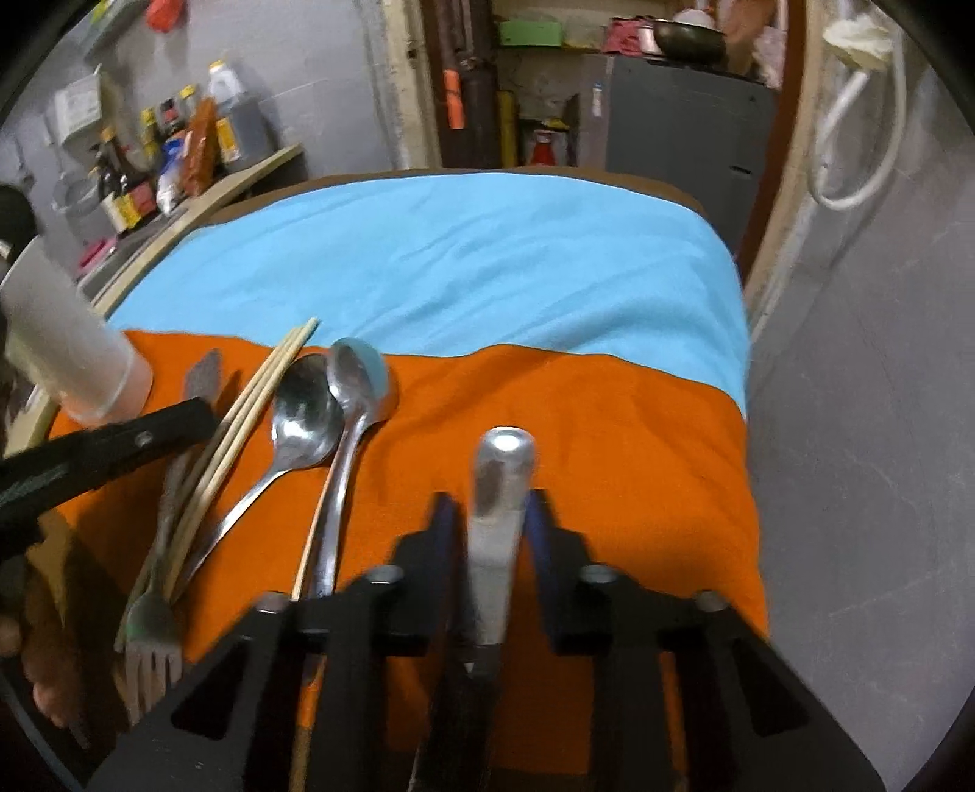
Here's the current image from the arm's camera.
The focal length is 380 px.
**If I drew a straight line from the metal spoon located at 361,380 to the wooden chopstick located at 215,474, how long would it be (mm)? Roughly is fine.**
79

